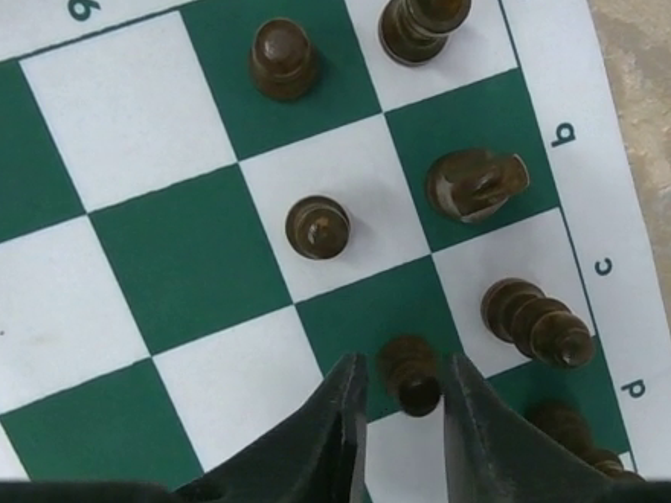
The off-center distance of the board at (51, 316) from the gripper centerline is 8.4 centimetres left.
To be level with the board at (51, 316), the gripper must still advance 1.2 centimetres.
